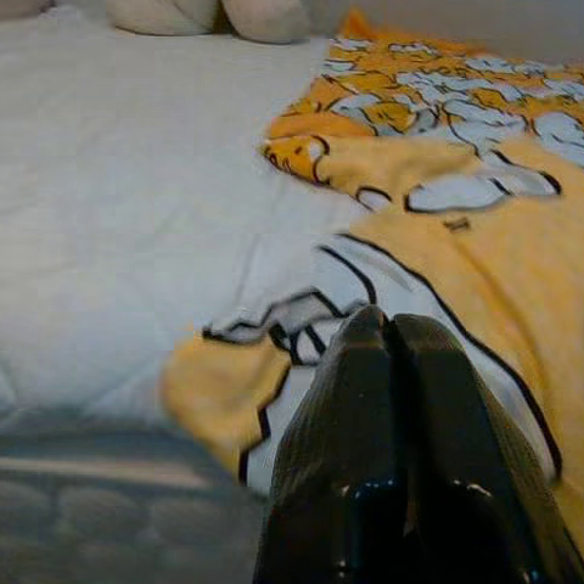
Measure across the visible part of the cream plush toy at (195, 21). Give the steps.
Actual span ≈ 46.2 cm
Endpoints: (112, 21), (309, 21)
Span in pixels = 309 - 112 = 197 px
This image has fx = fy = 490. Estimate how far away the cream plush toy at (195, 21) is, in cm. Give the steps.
Depth = focal length · actual span / span in pixels = 490 · 46.2 / 197 = 114.9 cm
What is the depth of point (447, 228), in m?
0.40
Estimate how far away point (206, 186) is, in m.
0.51
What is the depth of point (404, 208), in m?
0.44
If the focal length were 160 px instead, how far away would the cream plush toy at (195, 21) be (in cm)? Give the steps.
Depth = focal length · actual span / span in pixels = 160 · 46.2 / 197 = 37.5 cm
